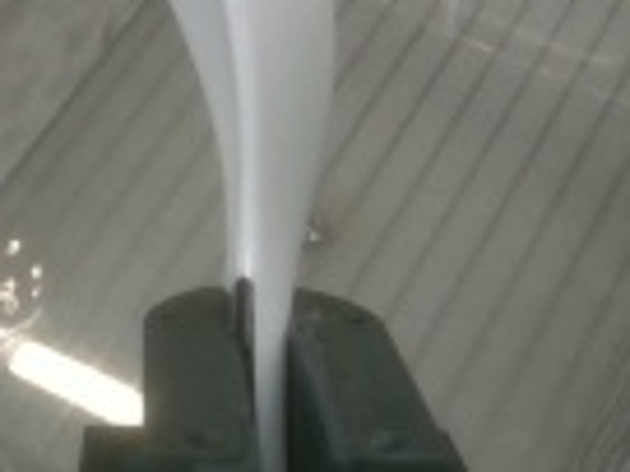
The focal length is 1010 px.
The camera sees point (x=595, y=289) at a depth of 243 mm.
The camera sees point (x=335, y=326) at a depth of 92 mm.
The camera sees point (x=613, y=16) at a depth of 282 mm.
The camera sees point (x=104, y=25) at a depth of 260 mm.
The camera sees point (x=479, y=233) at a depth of 249 mm.
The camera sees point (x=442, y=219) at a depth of 250 mm.
